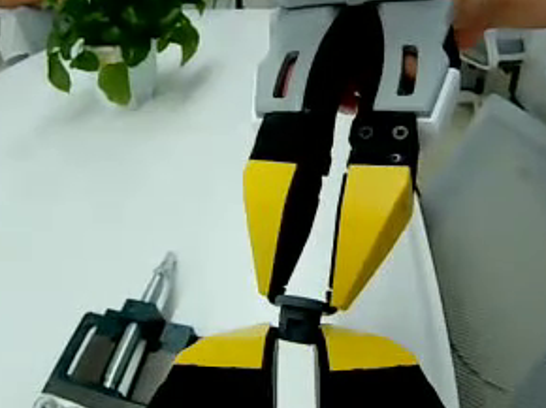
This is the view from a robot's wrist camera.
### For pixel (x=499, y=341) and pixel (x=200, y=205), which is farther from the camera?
Pixel (x=200, y=205)

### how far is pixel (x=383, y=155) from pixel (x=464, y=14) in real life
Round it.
Approx. 0.12 meters

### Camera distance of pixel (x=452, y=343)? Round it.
Approx. 0.33 meters

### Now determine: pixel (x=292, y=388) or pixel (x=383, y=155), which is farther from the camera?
Pixel (x=292, y=388)

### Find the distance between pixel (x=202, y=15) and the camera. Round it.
Approx. 1.65 meters

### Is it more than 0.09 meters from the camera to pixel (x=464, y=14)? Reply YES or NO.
YES

